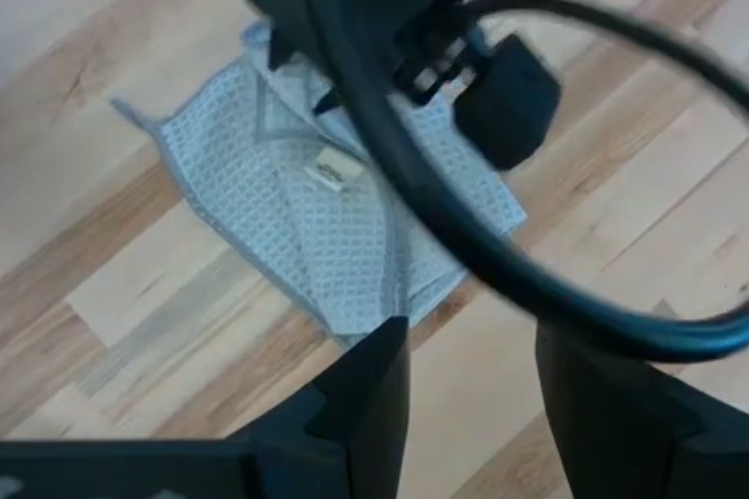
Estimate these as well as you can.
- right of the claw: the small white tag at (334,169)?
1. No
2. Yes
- 1.
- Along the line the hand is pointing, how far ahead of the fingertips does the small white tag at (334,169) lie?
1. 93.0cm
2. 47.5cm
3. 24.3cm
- 3.
